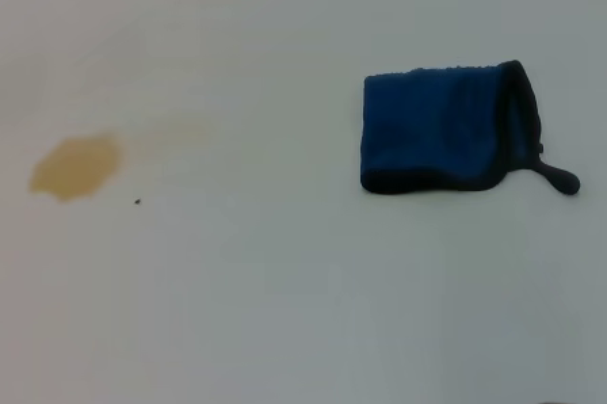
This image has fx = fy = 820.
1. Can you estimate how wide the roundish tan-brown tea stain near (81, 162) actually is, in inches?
2.4 in.
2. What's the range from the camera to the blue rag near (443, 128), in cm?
57.7 cm.
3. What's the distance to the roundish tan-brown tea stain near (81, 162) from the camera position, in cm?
60.0 cm.
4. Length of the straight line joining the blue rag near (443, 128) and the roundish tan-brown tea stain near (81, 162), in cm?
26.3 cm.
